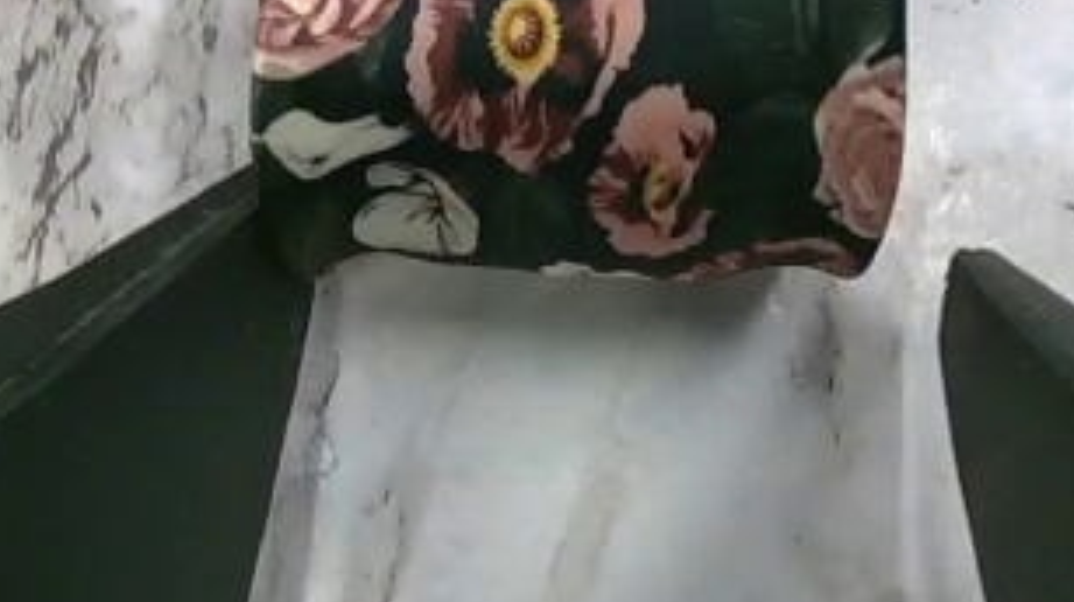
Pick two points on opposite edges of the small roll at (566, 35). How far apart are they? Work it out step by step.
Physical span ≈ 6.4 cm
Edge pixels: (261, 30), (905, 42)
Span in the image = √((905 − 261)² + (42 − 30)²) = 644 px
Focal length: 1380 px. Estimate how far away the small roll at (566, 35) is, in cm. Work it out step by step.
Distance from the camera = focal length × physical span / span in the image = 1380 × 6.4 / 644 = 13.7 cm
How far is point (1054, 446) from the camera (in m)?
0.110
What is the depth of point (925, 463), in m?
0.163
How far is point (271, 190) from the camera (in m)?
0.137
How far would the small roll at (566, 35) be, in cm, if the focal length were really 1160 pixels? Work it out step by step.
Distance from the camera = focal length × physical span / span in the image = 1160 × 6.4 / 644 = 11.5 cm
